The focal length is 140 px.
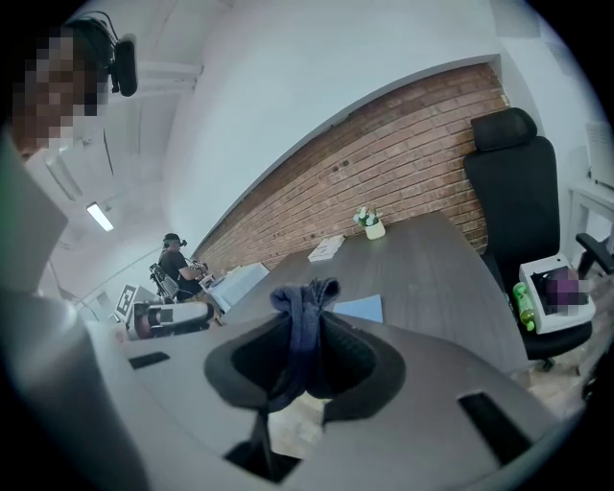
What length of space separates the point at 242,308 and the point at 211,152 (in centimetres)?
136.1

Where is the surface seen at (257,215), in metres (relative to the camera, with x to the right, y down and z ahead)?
(-0.463, -0.265, 1.343)

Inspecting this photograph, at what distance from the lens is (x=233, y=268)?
86.34 inches

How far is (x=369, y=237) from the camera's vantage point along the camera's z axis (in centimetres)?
76.1

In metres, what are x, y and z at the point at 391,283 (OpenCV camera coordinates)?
(0.273, 0.129, 0.408)

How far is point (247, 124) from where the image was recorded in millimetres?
785

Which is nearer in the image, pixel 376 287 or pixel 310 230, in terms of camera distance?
pixel 376 287

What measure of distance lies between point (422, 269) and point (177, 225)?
3963 mm

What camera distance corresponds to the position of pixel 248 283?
4.819ft

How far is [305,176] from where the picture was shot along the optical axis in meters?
0.930

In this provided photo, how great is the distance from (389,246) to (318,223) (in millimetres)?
558

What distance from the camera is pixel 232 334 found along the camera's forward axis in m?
0.065

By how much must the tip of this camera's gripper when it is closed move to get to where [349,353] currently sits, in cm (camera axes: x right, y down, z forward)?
(3.3, 1.2, -3.6)

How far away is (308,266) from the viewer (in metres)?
0.874

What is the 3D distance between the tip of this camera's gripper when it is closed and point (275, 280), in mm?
848

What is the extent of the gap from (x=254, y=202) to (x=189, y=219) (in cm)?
163.3

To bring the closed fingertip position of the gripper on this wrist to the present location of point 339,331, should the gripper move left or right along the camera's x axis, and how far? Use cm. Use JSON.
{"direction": "right", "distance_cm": 2.8}

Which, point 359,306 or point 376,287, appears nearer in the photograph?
point 359,306

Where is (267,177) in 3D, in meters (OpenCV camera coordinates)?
(-0.308, -0.522, 1.083)

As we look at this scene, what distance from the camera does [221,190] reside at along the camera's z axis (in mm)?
1242

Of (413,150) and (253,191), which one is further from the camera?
(253,191)

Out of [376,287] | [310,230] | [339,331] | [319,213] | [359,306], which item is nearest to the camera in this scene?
[339,331]

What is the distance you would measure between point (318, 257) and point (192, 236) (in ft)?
8.562

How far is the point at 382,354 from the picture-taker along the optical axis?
2.03 inches

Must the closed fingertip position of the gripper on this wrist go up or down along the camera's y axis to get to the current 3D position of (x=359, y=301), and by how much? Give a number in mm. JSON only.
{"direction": "down", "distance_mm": 126}

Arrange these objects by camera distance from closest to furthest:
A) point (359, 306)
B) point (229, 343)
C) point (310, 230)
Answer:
point (229, 343)
point (359, 306)
point (310, 230)

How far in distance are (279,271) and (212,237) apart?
1.758 meters
